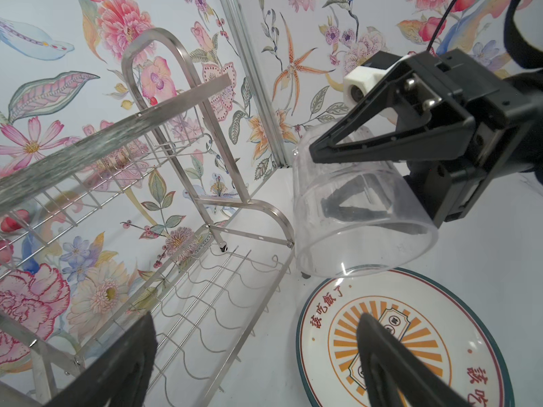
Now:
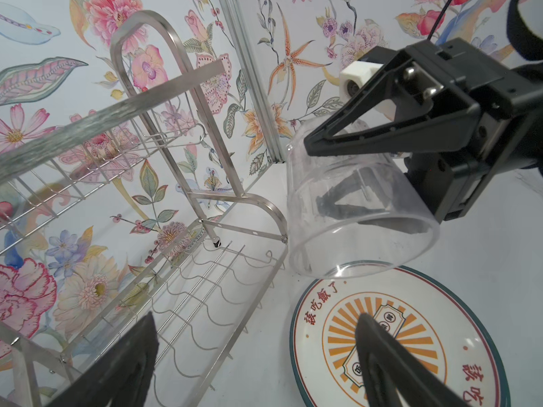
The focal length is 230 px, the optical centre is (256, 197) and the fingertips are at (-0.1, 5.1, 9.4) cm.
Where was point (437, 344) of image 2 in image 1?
[441, 348]
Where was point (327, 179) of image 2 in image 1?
[332, 182]
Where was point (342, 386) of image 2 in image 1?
[348, 388]
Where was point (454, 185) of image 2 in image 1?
[453, 190]
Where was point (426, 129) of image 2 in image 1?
[424, 140]
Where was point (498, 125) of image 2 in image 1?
[493, 135]
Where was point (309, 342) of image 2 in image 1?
[315, 345]
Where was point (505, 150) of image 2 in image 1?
[501, 157]
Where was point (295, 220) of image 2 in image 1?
[301, 222]
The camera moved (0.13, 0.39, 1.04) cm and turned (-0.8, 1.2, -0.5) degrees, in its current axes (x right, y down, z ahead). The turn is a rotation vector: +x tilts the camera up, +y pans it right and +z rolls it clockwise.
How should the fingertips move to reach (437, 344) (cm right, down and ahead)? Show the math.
Same point in image 1: (441, 348)
Lens distortion: small
Without the rotation = (441, 348) rotated by (0.8, -1.2, 0.5) degrees = (430, 343)
Parallax in x = 430 - 437 = -7 px, too small to triangulate
Estimated depth ≈ 24.7 cm
Right of the camera ≈ 19.4 cm
Down from the camera ≈ 14.9 cm
From the fingertips = (right, down, depth) - fingertips = (19.4, 14.9, 24.7) - (-0.1, 5.1, 9.4) = (19.5, 9.8, 15.3) cm
Between the fingers? no
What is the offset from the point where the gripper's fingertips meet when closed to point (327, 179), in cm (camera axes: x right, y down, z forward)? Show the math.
Same point in image 1: (332, 182)
Lens distortion: small
Without the rotation = (332, 182) rotated by (0.8, -1.2, 0.5) degrees = (327, 180)
Parallax in y = 180 - 179 = 1 px, too small to triangulate
Estimated depth ≈ 13.7 cm
Right of the camera = (x - centre x) × depth / focal length = (327 - 256) × 13.7 / 230 = 4.2 cm
Down from the camera = (y - centre y) × depth / focal length = (179 - 197) × 13.7 / 230 = -1.1 cm
From the fingertips = (right, down, depth) - fingertips = (4.2, -1.1, 13.7) - (-0.1, 5.1, 9.4) = (4.3, -6.2, 4.3) cm
Between the fingers? no
